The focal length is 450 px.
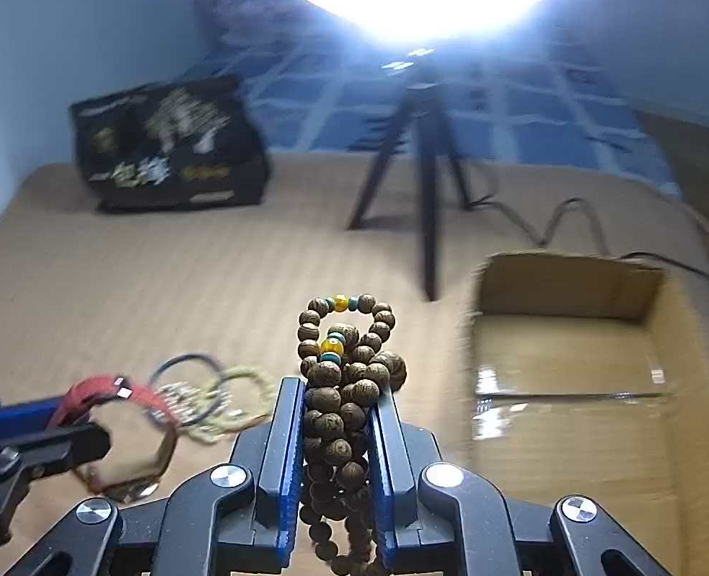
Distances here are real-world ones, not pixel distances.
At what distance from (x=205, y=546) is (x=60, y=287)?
0.482m

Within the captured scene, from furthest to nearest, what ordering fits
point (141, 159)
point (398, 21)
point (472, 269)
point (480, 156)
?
point (480, 156), point (141, 159), point (472, 269), point (398, 21)

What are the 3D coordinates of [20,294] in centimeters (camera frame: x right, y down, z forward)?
(-39.9, 1.1, 42.2)

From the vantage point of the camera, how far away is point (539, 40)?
0.966m

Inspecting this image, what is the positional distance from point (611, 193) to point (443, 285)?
0.875ft

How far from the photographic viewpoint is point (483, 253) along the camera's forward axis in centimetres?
41.6

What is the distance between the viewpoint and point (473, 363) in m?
0.323

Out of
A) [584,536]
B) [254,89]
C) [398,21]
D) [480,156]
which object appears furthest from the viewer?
[254,89]

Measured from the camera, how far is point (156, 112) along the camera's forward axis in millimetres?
436

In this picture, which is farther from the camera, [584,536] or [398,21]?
[398,21]

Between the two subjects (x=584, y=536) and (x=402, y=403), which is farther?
(x=402, y=403)

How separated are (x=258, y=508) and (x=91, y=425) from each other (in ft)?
0.407

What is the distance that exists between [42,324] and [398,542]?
0.469m

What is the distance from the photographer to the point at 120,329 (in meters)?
0.381

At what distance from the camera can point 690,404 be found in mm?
242

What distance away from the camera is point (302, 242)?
44.7cm

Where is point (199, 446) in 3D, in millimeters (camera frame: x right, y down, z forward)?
(-113, 117, 297)

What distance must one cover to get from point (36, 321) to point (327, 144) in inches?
17.57

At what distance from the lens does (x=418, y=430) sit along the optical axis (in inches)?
3.84

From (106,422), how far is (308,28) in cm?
99.6

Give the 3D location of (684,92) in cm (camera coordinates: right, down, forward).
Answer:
(126.1, -72.2, 121.0)

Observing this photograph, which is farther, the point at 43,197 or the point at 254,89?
the point at 254,89

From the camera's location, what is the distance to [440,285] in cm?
39.4
